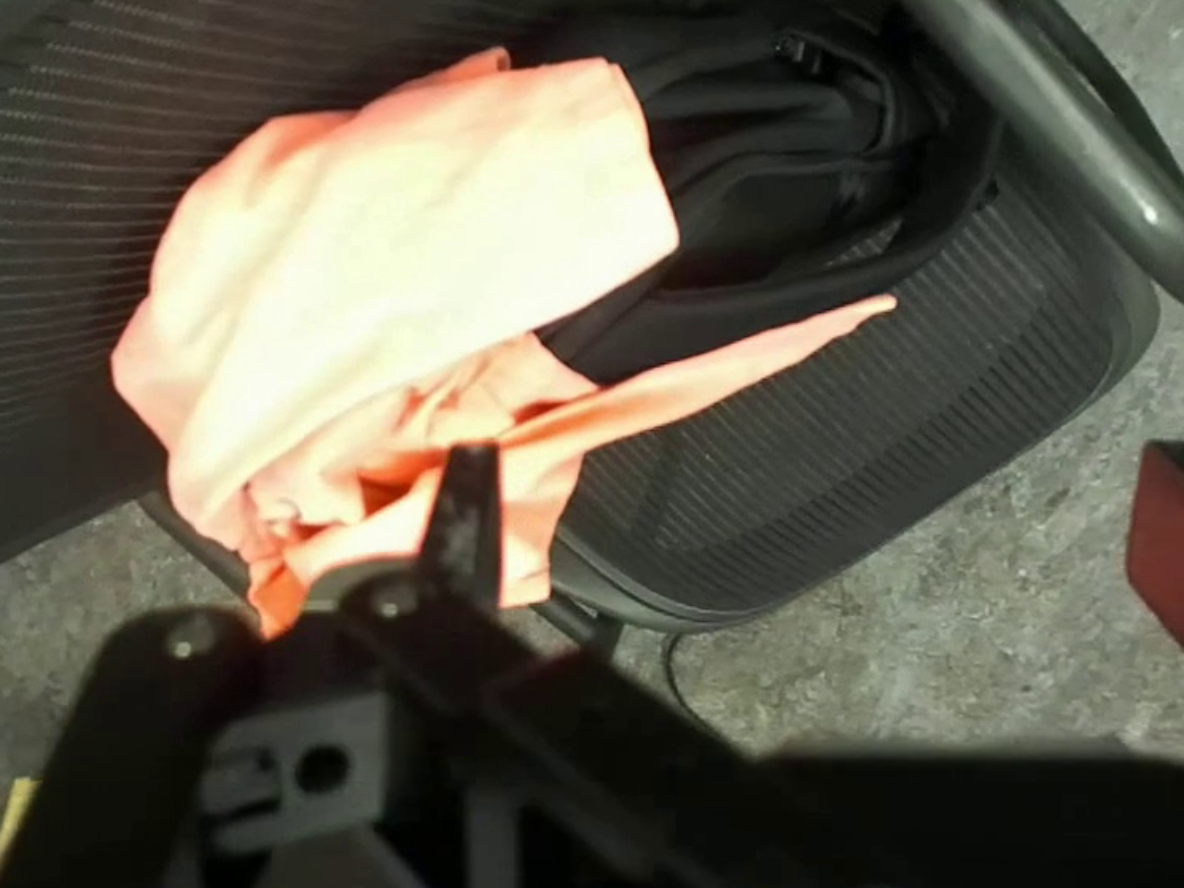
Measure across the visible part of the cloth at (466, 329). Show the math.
Real size ≈ 17.3 cm
Edge pixels: (288, 116), (579, 465)
Size in pixels = √((579 - 288)² + (465 - 116)²) = 454 px
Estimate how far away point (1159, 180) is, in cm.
55.3
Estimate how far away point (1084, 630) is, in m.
1.480
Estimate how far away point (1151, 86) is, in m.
1.168
